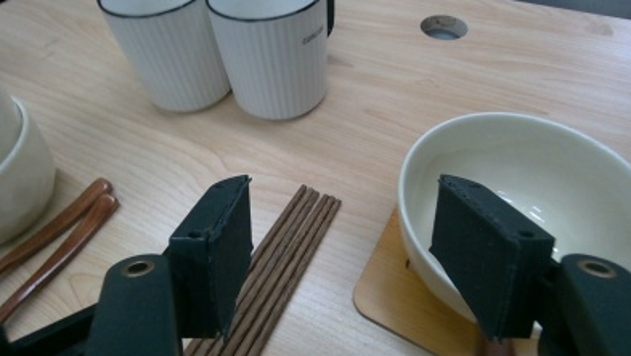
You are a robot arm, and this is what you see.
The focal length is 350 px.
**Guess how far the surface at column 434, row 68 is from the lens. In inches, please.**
13 inches

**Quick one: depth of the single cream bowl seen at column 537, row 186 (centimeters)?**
21 centimeters

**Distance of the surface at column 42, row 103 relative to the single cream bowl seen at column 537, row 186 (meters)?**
0.43 meters

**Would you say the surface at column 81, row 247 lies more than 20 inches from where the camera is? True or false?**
False

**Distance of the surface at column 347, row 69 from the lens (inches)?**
13 inches

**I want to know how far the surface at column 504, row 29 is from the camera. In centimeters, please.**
37 centimeters

